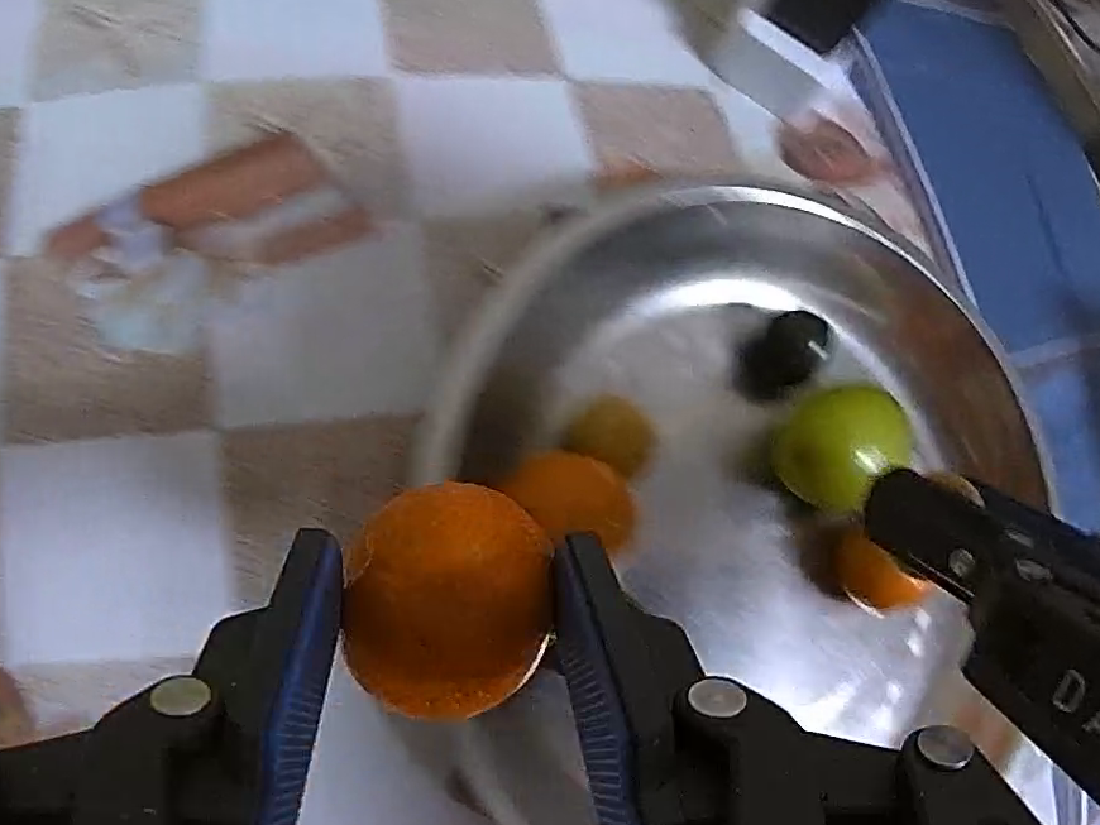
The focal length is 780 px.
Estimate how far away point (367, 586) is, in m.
0.111
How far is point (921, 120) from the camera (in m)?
0.315
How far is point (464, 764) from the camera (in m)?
0.157
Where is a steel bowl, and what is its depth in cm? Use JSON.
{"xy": [645, 297], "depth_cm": 23.8}
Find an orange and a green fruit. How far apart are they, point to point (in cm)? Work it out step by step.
Orange: pixel (567, 492), depth: about 18.5 cm
Green fruit: pixel (849, 435), depth: about 20.3 cm
Offset across the image: about 8.9 cm
Depth offset = 20.3 - 18.5 = 1.8 cm
Straight-line distance = sqrt(offset across the image^2 + depth offset^2) = sqrt(8.9^2 + 1.8^2) = 9.1 cm
